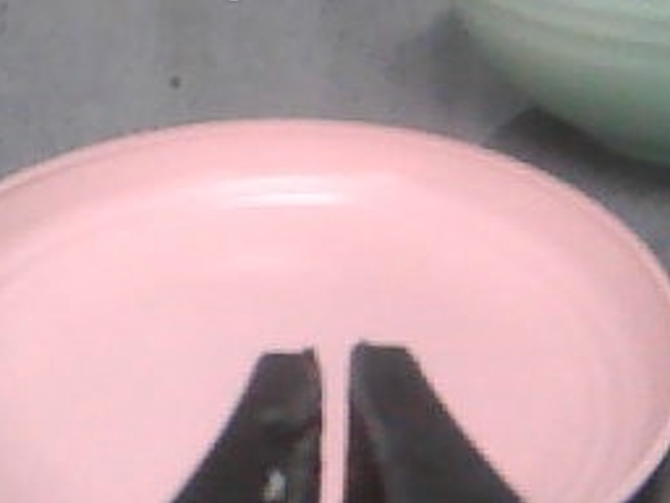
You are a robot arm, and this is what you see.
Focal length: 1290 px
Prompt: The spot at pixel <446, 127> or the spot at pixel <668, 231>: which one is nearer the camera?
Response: the spot at pixel <668, 231>

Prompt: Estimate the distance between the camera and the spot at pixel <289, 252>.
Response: 14.9 inches

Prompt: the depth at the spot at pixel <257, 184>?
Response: 15.6 inches

